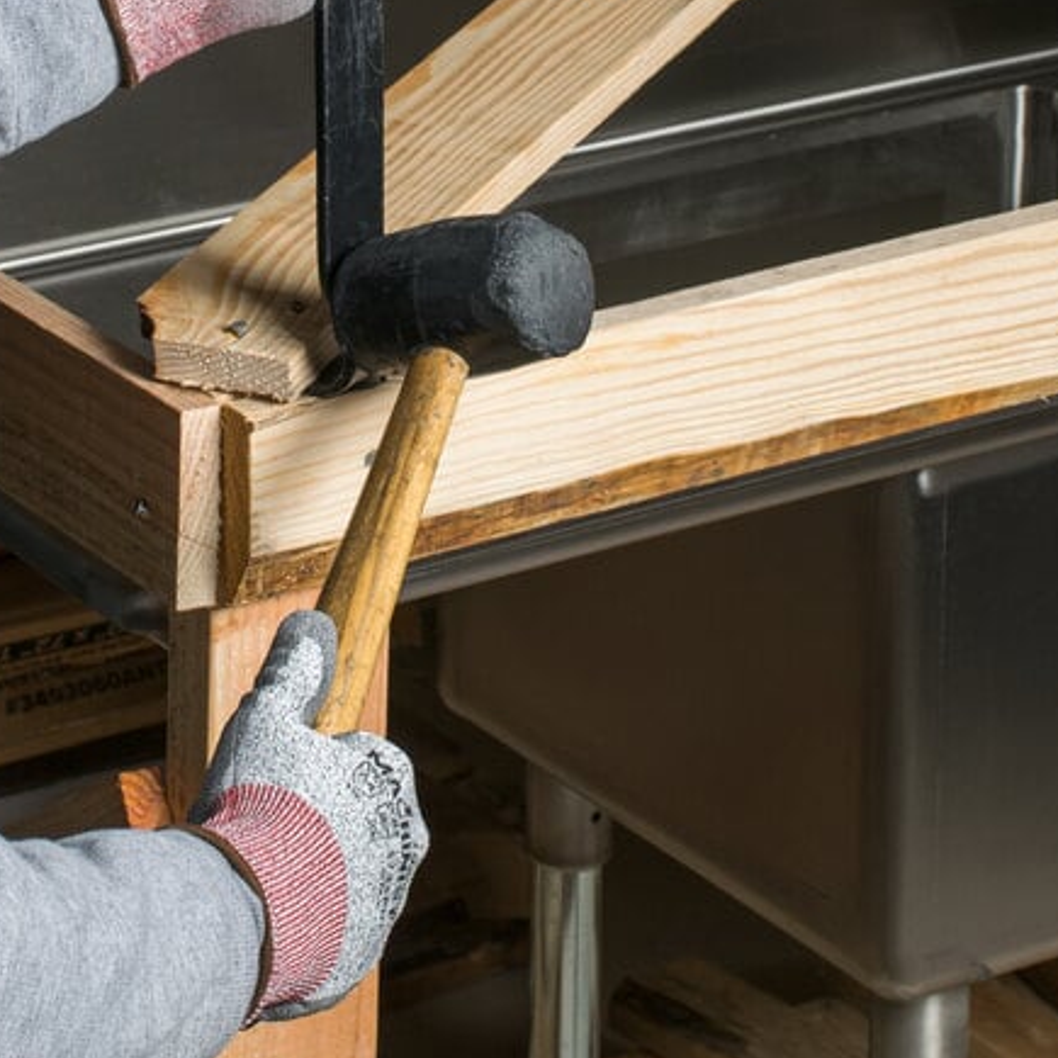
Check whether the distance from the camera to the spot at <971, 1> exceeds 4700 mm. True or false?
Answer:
false
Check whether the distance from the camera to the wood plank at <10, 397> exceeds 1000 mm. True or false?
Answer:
true
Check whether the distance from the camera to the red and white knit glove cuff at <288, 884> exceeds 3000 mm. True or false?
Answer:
false
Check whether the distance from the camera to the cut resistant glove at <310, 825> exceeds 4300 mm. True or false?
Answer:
false
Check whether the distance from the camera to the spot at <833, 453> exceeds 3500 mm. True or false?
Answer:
false
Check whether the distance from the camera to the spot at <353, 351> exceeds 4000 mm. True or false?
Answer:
false
